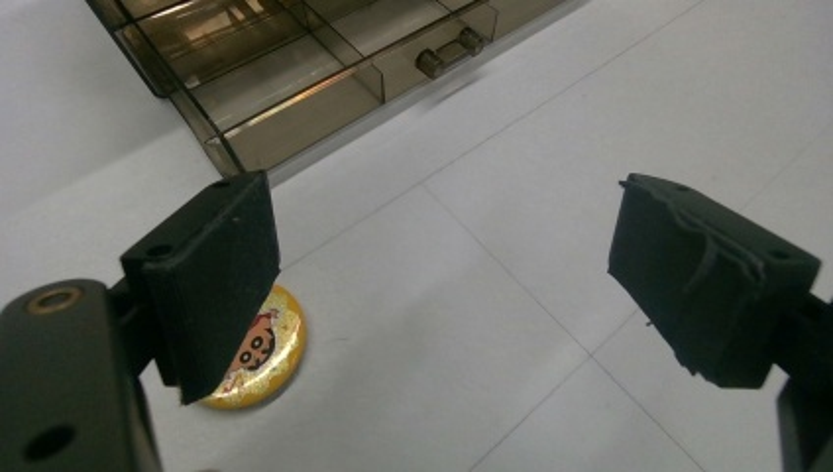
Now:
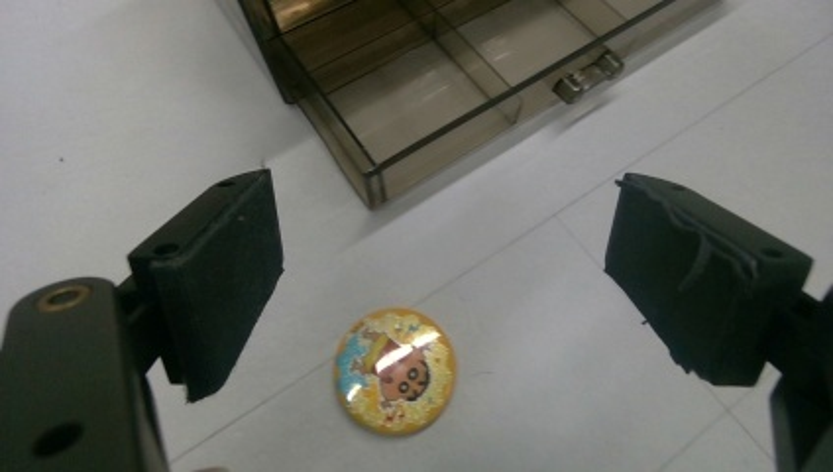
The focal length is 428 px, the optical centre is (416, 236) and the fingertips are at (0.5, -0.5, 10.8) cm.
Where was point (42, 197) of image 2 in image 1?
out of view
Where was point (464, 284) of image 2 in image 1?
[324, 253]
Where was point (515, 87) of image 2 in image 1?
[368, 55]
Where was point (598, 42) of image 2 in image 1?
[452, 16]
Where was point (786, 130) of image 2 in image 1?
[645, 95]
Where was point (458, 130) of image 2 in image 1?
[316, 95]
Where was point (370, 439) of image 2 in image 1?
[208, 417]
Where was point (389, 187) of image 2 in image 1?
[244, 159]
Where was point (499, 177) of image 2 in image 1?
[368, 151]
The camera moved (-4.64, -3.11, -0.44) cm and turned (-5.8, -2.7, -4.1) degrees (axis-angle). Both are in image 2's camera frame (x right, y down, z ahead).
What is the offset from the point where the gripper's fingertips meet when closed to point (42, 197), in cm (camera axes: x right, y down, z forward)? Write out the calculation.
Same point in image 1: out of view, so can't triangulate
Depth by eye: about 18.8 cm
Right of the camera: about -16.6 cm
Down from the camera: about -1.7 cm
From the fingertips = (right, down, depth) - fingertips = (-16.6, -1.7, 18.8) - (0.5, -0.5, 10.8) = (-17.1, -1.2, 8.0) cm
Between the fingers? no
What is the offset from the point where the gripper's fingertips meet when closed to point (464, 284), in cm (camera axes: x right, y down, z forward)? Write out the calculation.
Same point in image 1: (324, 253)
Lens distortion: small
Without the rotation = (324, 253) rotated by (5.8, 2.7, 4.1) degrees = (345, 204)
Shift in x = 345 - 464 = -119 px
Pixels from centre = 345 - 416 = -71 px
Depth = (focal length * move right - pixels from centre * move ahead) / shift = (428 * (-4.64) - (-71) * (-0.44)) / (-119) = (-1985.92 - 31.24) / (-119) = -2017.16 / (-119) = 17.0 cm
Right of the camera = (x - centre x) * depth / focal length = (464 - 416) * 17.0 / 428 = 1.9 cm
Down from the camera = (y - centre y) * depth / focal length = (284 - 236) * 17.0 / 428 = 1.9 cm
From the fingertips = (right, down, depth) - fingertips = (1.9, 1.9, 17.0) - (0.5, -0.5, 10.8) = (1.4, 2.4, 6.2) cm
Between the fingers? no
